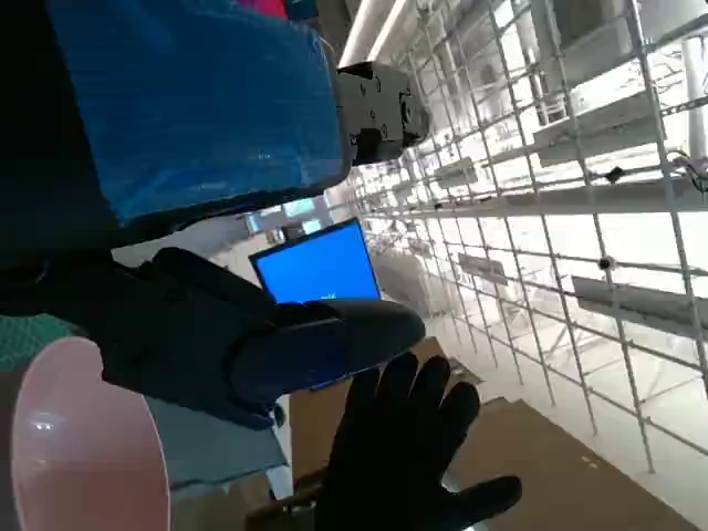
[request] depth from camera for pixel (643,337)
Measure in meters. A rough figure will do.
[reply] 3.2
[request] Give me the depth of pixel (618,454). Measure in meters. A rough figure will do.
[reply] 3.3
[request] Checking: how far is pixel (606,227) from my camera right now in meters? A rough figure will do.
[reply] 3.1
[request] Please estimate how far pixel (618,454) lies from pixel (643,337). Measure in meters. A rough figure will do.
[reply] 0.9
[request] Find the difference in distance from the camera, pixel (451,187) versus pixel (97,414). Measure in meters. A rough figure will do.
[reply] 4.6
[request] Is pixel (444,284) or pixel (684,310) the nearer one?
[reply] pixel (684,310)
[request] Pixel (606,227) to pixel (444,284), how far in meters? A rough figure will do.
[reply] 2.8
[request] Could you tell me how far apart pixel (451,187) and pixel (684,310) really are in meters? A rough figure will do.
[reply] 2.7
